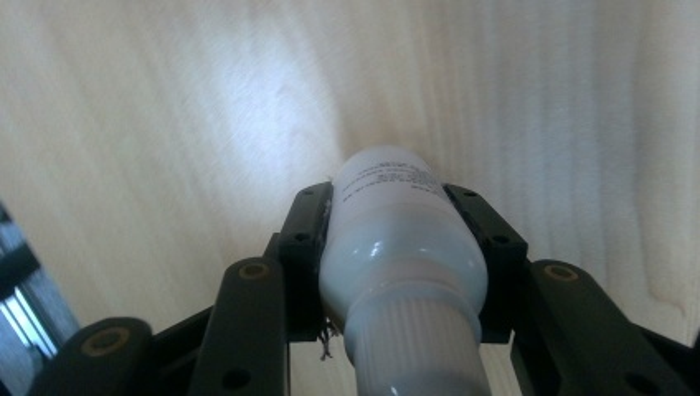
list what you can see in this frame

A white bottle with a ribbed cap, two black gripper fingers, a light wood-grain surface and some dark and grey stuff at the lower left edge.

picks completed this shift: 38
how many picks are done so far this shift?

38 picks have been completed this shift.

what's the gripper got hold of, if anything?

a white bottle

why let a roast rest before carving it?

Resting lets the juices settle back into the meat so less runs out when you cut it.

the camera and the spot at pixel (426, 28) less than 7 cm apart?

No

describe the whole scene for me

The camera looks past black gripper fingers at a pale wood-grain surface. A white bottle with a ribbed cap and small dark print sits between the fingers, cap end nearest the camera. There's a bright glare patch on the surface, and something dark and grey shows past its edge at the lower left.

